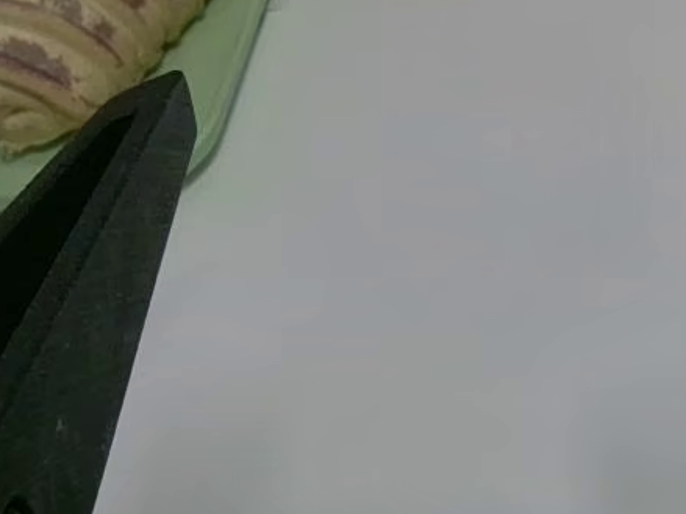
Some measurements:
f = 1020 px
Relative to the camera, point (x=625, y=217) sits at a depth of 11.3 inches.
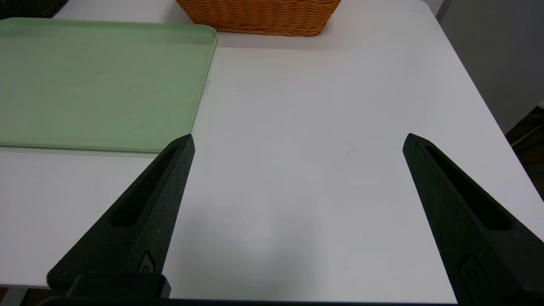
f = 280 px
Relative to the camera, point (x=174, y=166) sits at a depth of 3.8 inches.
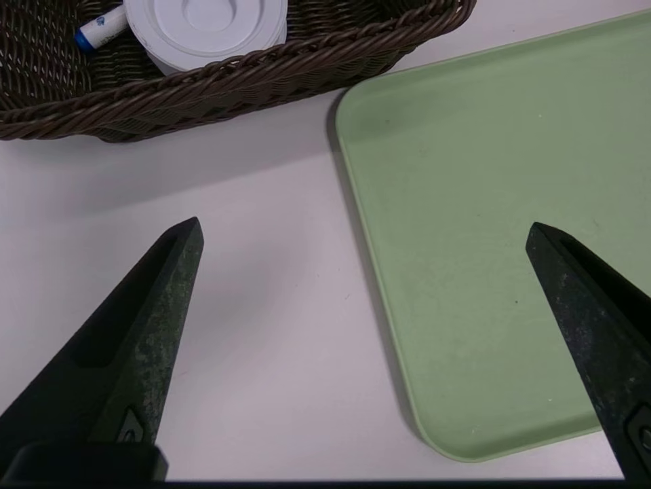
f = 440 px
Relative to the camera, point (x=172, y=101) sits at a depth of 9.3 inches.
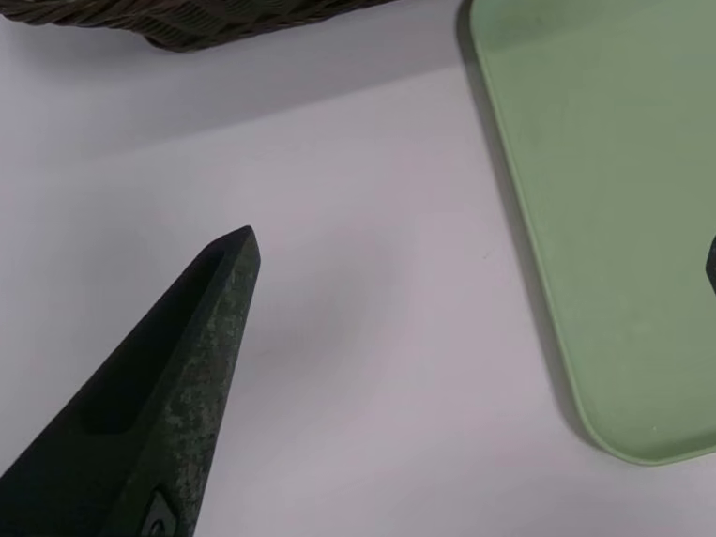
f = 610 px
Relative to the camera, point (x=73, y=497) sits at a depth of 2.7 inches.
